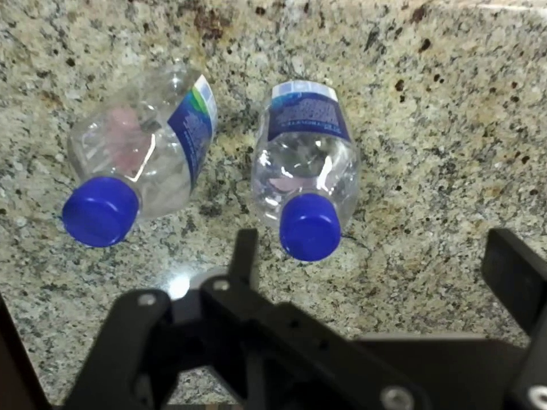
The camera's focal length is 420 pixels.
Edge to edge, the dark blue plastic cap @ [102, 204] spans 1 in.
